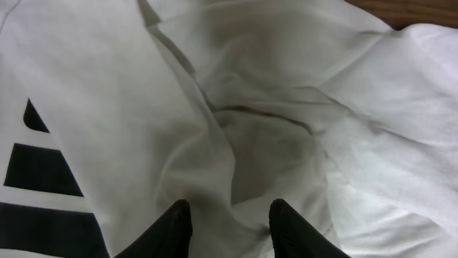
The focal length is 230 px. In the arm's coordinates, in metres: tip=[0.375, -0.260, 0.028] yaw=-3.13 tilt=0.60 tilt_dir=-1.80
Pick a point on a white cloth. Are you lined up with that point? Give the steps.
White cloth: at (255, 104)
Going straight down, the gripper lands at: (223, 204)
Offset right in the picture ~ 0.017 m
Offset up in the picture ~ 0.051 m
Picture right, in the arm's axes = (cos(yaw), sin(yaw)) = (cos(-3.13), sin(-3.13)) = (-1.000, -0.012)
Picture up, in the arm's axes = (-sin(yaw), cos(yaw)) = (0.012, -1.000)
Move = offset right * picture right + offset up * picture up = 0.017 * (-1.000, -0.012) + 0.051 * (0.012, -1.000) = (-0.016, -0.051) m
Target = tip + move = (0.375, -0.260) + (-0.016, -0.051) = (0.359, -0.311) m
Distance to move = sqrt((-0.016)**2 + (-0.051)**2) = 0.053 m
Lined up (within 0.02 m)? 0.053 >= 0.02, so no
